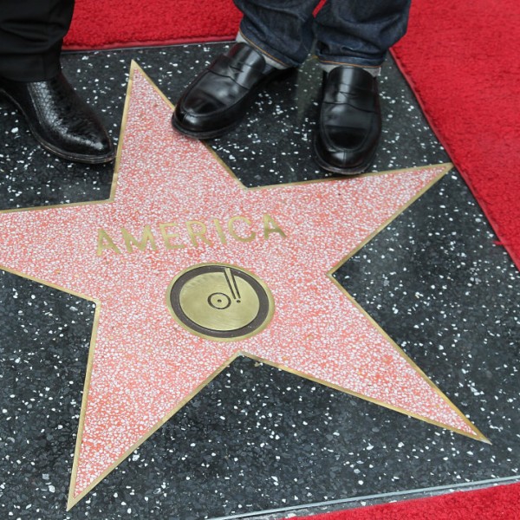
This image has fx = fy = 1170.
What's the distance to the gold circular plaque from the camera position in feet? It's 5 ft away.
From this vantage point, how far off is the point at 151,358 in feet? The depth is 5 ft.
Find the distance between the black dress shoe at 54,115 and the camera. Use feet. The depth is 6 ft.
